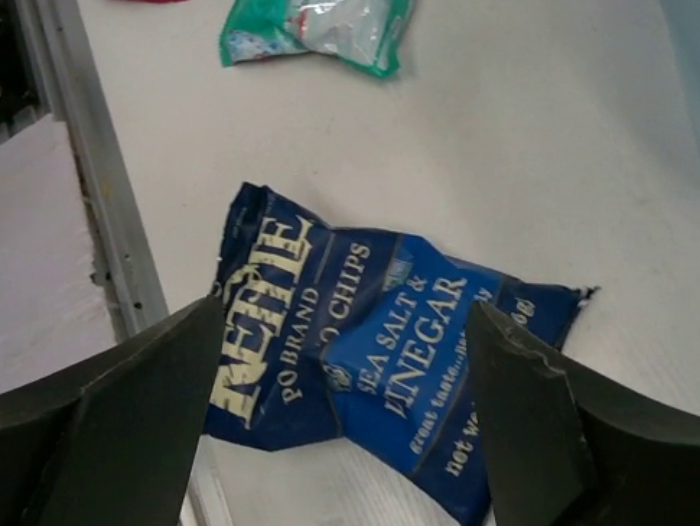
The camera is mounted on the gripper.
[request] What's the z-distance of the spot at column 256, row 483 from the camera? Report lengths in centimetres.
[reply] 34.5 cm
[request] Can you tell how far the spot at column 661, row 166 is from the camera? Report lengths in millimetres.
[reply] 316 mm
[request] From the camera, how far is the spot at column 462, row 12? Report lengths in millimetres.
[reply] 383 mm
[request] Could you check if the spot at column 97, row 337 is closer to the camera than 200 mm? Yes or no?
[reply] no
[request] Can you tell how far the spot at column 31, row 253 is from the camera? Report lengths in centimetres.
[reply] 44.8 cm
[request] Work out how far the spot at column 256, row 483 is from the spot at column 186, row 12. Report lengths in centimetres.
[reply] 37.0 cm
